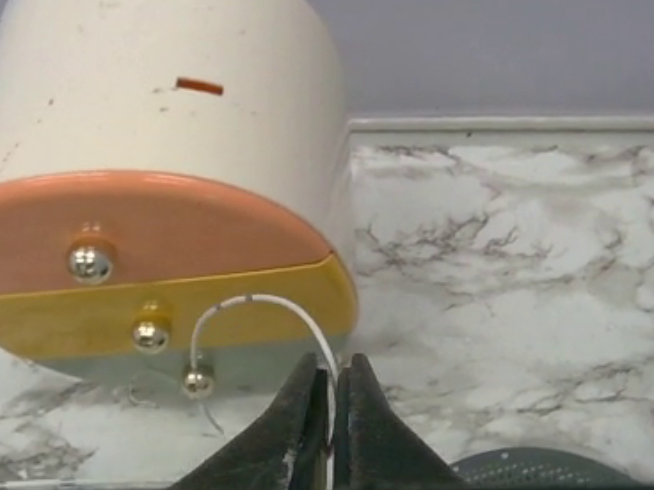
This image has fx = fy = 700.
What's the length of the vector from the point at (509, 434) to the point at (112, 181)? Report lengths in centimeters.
30.9cm
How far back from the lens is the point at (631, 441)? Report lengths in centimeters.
44.6cm
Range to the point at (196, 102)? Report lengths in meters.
0.338m
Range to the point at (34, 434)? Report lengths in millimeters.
532mm
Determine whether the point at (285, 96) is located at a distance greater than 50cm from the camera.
no
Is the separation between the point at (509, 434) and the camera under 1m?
yes
